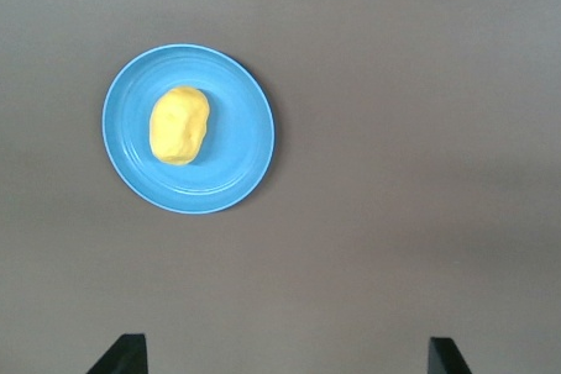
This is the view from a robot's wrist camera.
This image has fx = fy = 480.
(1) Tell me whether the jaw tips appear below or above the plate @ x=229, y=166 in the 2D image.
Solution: Below.
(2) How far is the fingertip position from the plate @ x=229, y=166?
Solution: 433 mm.
